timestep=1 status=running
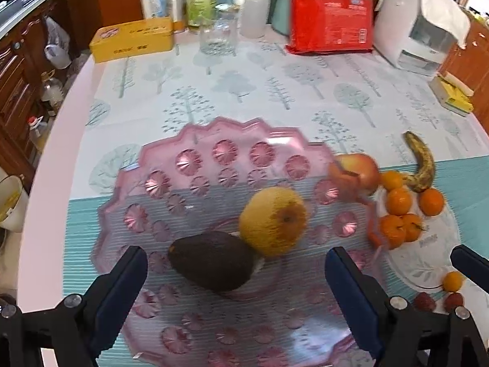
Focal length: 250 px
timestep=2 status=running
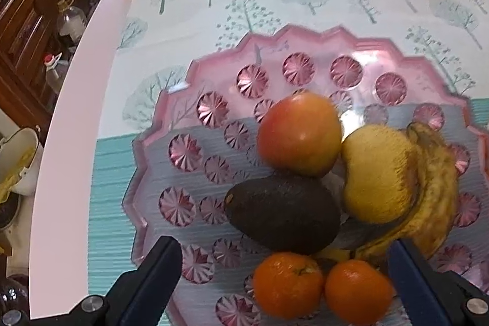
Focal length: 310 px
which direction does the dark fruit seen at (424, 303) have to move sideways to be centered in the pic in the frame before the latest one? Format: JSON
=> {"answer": "left"}
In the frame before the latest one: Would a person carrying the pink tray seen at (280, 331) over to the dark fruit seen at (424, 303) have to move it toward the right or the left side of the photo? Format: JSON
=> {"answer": "right"}
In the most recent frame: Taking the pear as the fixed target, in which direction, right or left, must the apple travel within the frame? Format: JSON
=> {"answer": "right"}
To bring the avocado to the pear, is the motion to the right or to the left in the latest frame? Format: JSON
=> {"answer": "right"}
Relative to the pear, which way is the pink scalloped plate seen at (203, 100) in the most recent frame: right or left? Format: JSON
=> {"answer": "left"}
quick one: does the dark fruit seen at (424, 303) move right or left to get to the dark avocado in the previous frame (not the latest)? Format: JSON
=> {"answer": "left"}
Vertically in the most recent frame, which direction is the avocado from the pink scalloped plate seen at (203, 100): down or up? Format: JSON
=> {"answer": "down"}
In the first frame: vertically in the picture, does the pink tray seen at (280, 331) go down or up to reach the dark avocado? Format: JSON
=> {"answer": "up"}
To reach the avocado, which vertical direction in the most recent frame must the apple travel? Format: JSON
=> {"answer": "down"}
